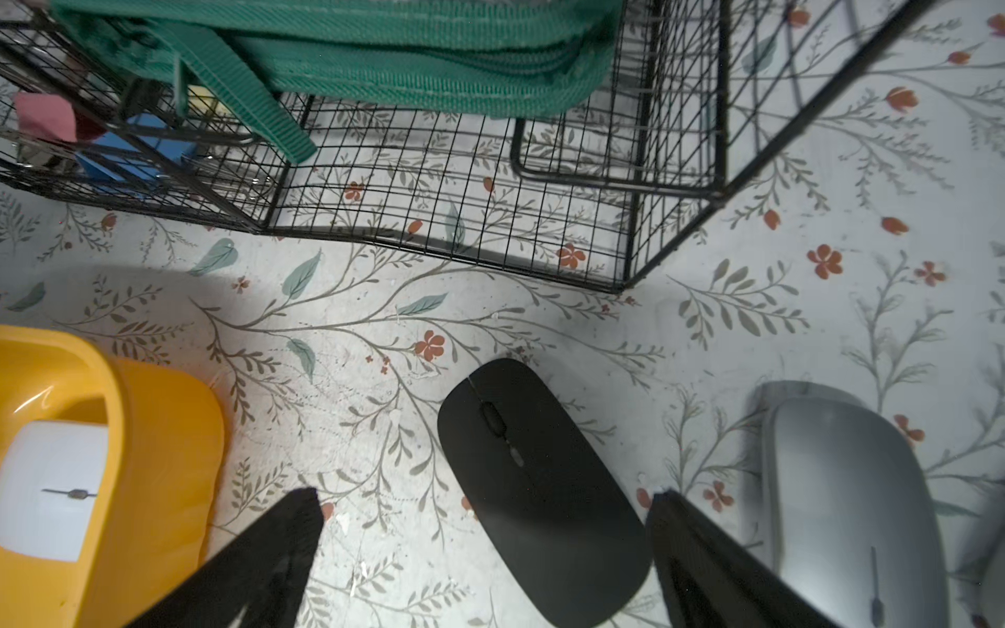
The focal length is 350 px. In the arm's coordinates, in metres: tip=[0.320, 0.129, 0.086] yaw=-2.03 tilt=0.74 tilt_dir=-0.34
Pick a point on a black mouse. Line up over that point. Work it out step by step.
Black mouse: pixel (549, 502)
Spot straight below the gripper: (504, 471)
Offset right in the picture ≈ 0.020 m
Offset up in the picture ≈ -0.011 m
Picture right, in the arm's axes = (cos(yaw), sin(yaw)) = (cos(-2.03), sin(-2.03)) = (-0.443, -0.896)
Picture up, in the arm's axes = (-sin(yaw), cos(yaw)) = (0.896, -0.443)
Move = offset right × picture right + offset up × picture up = 0.020 × (-0.443, -0.896) + (-0.011) × (0.896, -0.443) = (-0.019, -0.013) m
New position = tip + move = (0.320, 0.129) + (-0.019, -0.013) = (0.301, 0.116) m
Distance to move = √((-0.019)² + (-0.013)²) = 0.023 m
Lined up before the move (within 0.02 m)? 0.023 ≥ 0.02, so no
